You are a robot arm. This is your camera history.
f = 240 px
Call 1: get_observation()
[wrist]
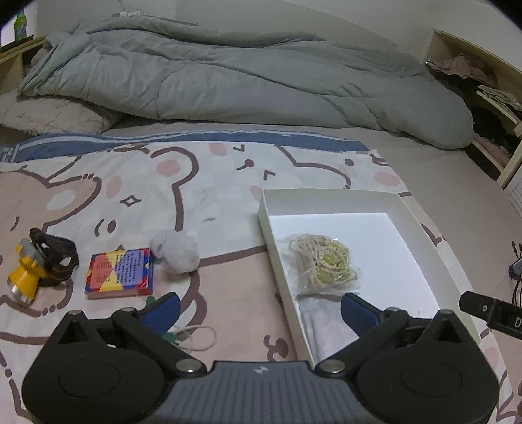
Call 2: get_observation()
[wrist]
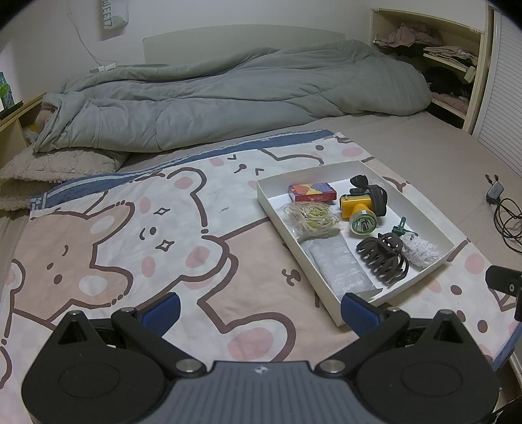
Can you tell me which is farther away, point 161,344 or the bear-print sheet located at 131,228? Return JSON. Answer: {"answer": "bear-print sheet located at 131,228"}
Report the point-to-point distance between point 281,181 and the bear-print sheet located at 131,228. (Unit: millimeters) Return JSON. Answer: {"answer_mm": 340}
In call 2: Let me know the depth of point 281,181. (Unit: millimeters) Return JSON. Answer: {"answer_mm": 509}
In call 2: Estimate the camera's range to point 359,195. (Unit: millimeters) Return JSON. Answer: {"answer_mm": 437}
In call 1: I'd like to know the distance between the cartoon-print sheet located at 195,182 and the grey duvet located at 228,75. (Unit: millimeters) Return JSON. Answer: {"answer_mm": 389}
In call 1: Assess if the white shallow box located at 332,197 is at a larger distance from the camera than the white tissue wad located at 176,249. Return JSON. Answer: {"answer": true}
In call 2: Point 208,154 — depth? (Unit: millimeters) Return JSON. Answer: {"answer_mm": 635}
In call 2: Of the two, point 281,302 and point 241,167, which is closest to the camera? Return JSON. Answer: {"answer": "point 281,302"}
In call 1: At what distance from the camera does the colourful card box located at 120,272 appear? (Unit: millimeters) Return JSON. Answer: {"answer_mm": 262}
